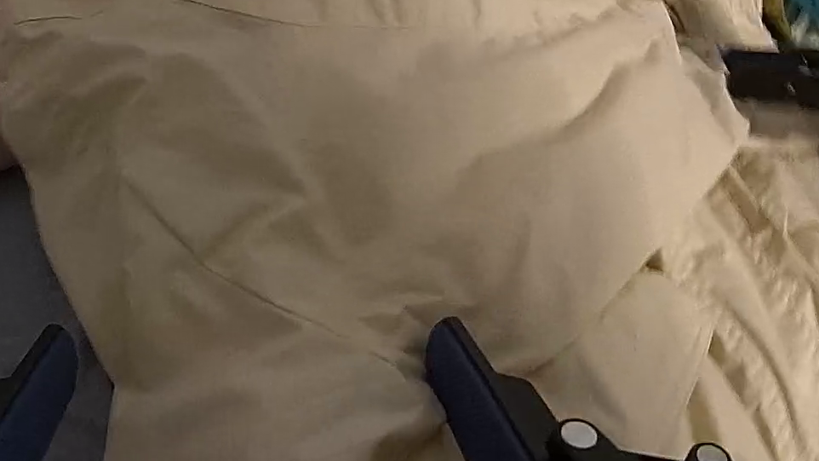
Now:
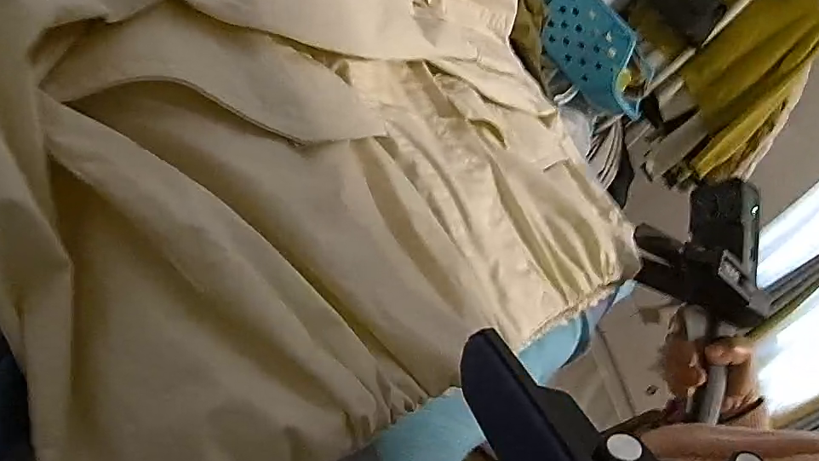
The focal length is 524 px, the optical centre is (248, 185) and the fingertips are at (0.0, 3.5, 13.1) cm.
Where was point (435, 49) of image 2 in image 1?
[734, 141]
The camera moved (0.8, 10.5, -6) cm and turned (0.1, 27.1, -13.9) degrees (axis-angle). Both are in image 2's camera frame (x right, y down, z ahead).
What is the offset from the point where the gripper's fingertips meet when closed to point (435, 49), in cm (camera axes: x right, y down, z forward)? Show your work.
Match in image 1: (734, 141)
Lens distortion: too large to triangulate
Depth by eye ≈ 30.1 cm
Right of the camera ≈ 11.5 cm
Down from the camera ≈ -8.4 cm
From the fingertips = (right, down, depth) - fingertips = (11.5, -8.4, 30.1) - (0.0, 3.5, 13.1) = (11.5, -11.9, 17.0) cm
If I closed now, would that point be between the fingertips? no
